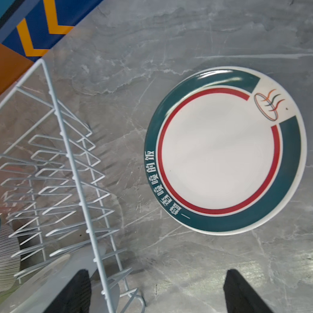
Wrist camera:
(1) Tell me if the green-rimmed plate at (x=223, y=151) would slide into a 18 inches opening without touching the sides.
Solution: Yes
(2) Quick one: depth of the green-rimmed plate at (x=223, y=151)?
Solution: 0.242 metres
